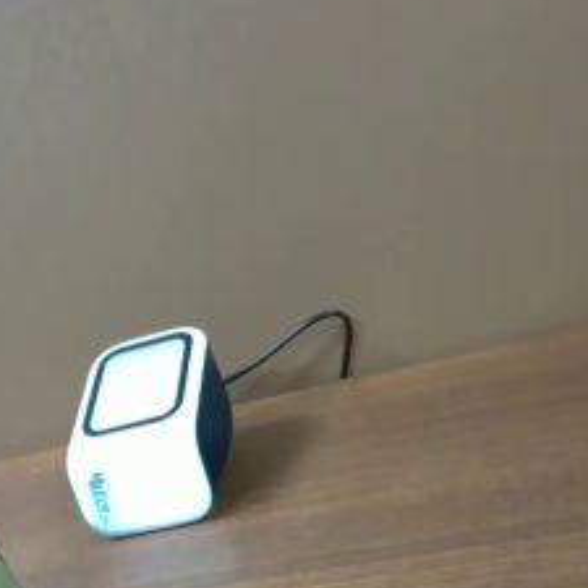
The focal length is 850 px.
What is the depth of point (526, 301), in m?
0.609
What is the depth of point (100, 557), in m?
0.526
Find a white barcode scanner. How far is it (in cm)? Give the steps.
Position in the image: (152, 422)
Endpoints: (68, 448), (232, 416)
Size in pixels = √((232 − 68)² + (448 − 416)²) = 167 px
Physical size ≈ 10.7 cm
Distance = focal length × physical size / size in pixels = 850 × 10.7 / 167 = 54.5 cm
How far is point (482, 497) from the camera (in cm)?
45.4
